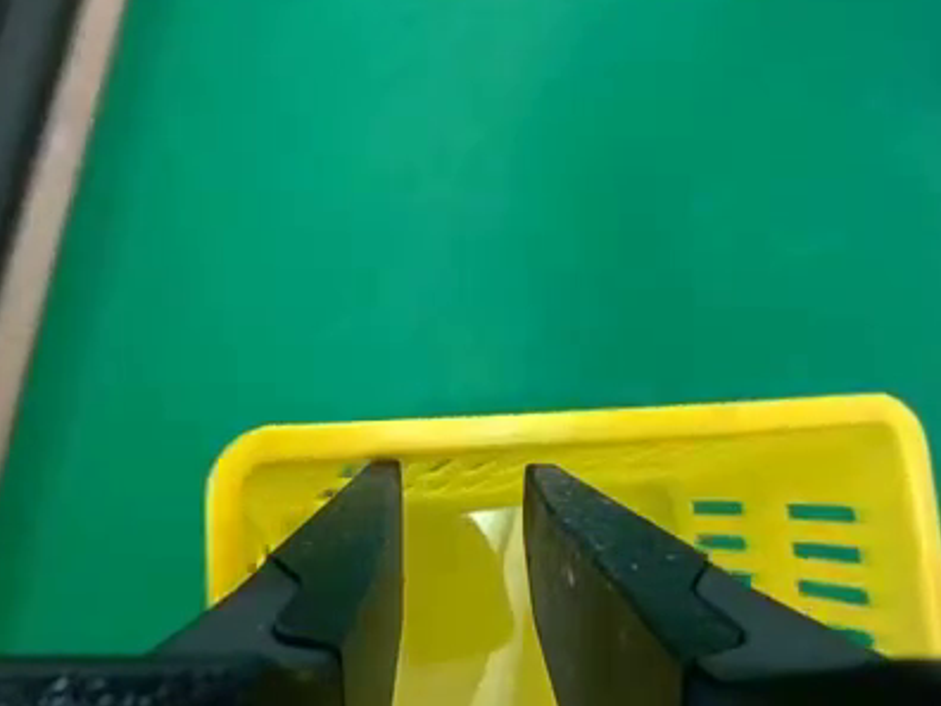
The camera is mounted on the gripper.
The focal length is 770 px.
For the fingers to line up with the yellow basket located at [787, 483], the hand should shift 6.2 cm right.
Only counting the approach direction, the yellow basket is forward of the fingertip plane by 2.8 cm.
